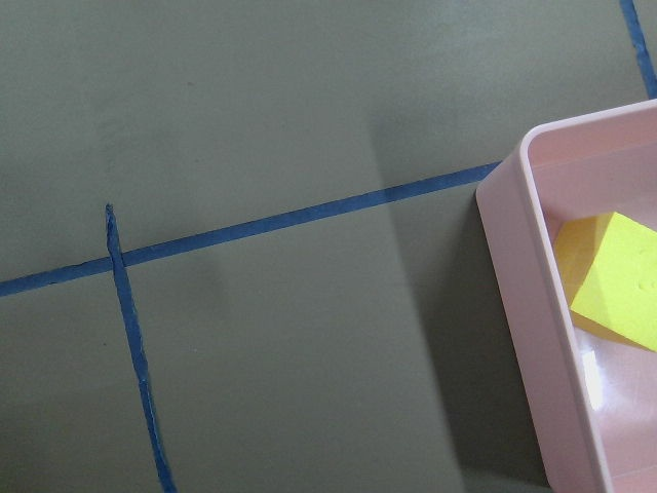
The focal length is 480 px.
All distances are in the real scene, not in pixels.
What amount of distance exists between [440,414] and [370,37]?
0.892 ft

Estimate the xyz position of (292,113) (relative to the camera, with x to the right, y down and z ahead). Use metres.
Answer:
(-0.026, -0.097, 0.341)

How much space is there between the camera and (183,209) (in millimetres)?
337

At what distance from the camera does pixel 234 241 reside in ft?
1.10

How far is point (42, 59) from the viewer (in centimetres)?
34.2

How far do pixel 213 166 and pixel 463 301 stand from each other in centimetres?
20.1

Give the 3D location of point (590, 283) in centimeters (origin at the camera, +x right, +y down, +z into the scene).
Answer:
(15.1, 2.0, 27.4)

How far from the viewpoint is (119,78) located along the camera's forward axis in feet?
1.12

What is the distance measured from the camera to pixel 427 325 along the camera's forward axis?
0.34m

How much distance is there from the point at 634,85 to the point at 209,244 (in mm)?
326

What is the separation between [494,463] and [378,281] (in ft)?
0.49

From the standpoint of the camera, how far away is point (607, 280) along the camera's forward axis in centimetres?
27.5

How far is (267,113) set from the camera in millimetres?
341

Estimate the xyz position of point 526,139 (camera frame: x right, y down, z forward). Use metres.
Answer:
(0.097, -0.054, 0.235)

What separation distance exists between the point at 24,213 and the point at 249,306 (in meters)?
0.17

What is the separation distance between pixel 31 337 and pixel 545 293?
0.33 m

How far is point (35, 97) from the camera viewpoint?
13.40 inches

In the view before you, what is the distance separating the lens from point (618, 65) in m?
0.34
